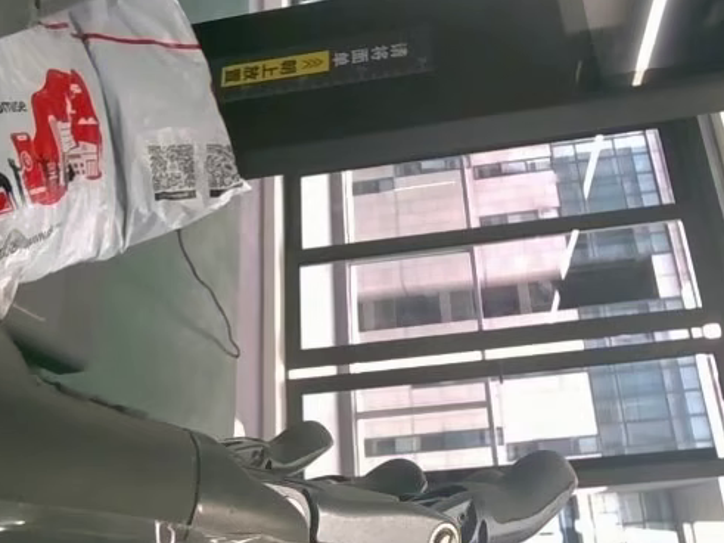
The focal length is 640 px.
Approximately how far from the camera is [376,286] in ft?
12.742

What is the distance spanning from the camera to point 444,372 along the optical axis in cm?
353.3

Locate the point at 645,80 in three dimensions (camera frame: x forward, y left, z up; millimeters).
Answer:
(458, -207, 139)

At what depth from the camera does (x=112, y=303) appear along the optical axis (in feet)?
1.980

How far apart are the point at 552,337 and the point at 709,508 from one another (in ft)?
3.761

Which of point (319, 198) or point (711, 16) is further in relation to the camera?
point (319, 198)

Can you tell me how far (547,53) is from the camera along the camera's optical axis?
0.487 meters

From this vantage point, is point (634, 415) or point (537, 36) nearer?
point (537, 36)

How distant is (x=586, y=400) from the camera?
3.264 meters

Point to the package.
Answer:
[72,140]

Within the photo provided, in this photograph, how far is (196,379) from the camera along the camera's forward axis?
0.765 m

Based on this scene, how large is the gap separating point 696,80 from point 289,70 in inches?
12.34

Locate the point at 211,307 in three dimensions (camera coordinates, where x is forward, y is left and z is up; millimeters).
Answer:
(825, 191, -47)

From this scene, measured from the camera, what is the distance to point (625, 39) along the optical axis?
1.553 ft

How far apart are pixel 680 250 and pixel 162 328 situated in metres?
3.417

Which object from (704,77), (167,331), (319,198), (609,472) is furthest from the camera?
(319,198)

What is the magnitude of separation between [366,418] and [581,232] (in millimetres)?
1652

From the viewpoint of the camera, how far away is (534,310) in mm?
3554
